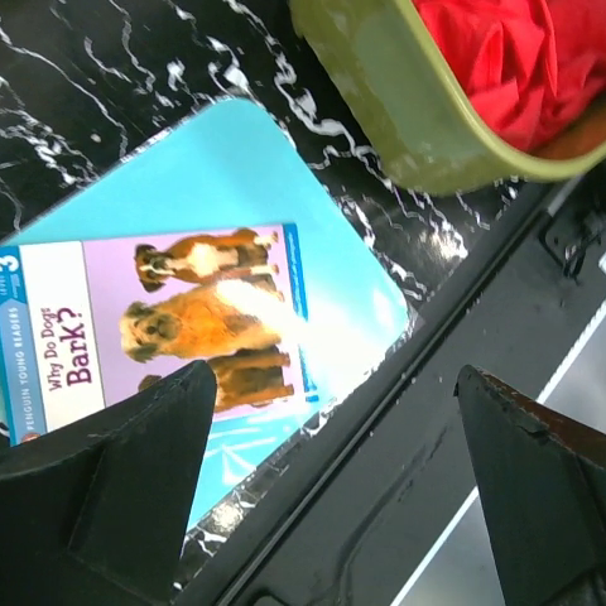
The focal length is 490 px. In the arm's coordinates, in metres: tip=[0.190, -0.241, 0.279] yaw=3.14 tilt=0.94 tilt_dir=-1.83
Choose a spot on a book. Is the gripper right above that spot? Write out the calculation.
Book: at (155, 322)
Spot straight below the gripper: (235, 339)
Error right in the picture ~ -0.061 m
Error up in the picture ~ 0.013 m
Picture right, in the arm's axes = (cos(yaw), sin(yaw)) = (cos(3.14), sin(3.14)) = (-1.000, 0.002)
Picture up, in the arm's axes = (-sin(yaw), cos(yaw)) = (-0.002, -1.000)
Move = error right * picture right + error up * picture up = -0.061 * (-1.000, 0.002) + 0.013 * (-0.002, -1.000) = (0.061, -0.013) m
New position = tip + move = (0.190, -0.241) + (0.061, -0.013) = (0.251, -0.254) m
Length of the move = sqrt(0.061**2 + (-0.013)**2) = 0.062 m
Lined up (within 0.02 m)? 0.062 >= 0.02, so no
